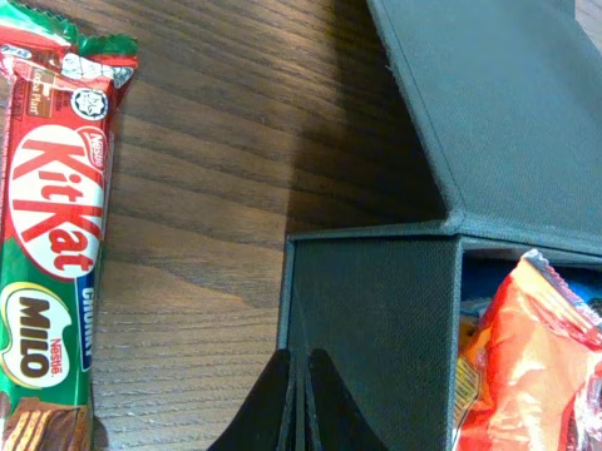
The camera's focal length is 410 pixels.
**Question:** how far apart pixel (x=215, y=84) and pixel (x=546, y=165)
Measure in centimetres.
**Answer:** 11.9 centimetres.

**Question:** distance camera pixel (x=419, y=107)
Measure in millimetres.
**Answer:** 116 millimetres.

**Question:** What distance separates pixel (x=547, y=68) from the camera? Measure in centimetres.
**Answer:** 19.5 centimetres.

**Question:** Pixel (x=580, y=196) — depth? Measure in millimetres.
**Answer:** 136 millimetres.

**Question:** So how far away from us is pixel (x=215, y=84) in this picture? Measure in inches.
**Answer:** 5.9 inches.

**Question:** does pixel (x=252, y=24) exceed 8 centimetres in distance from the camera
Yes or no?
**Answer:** Yes.

